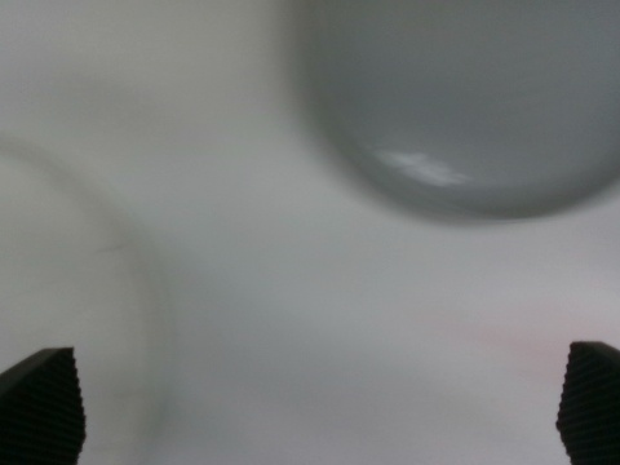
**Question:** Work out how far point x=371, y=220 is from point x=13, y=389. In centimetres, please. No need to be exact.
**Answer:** 17 cm

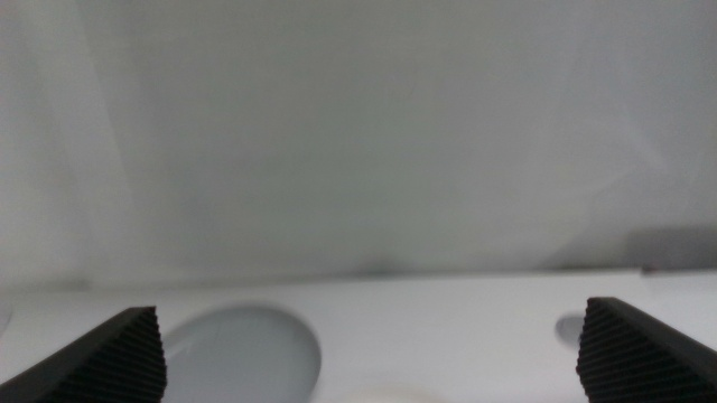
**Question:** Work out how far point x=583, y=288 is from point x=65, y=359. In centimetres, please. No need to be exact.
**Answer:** 63 cm

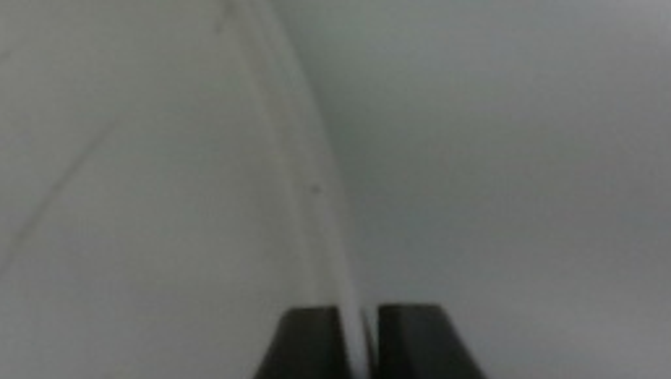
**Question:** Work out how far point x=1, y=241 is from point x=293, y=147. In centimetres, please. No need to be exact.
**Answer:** 4 cm

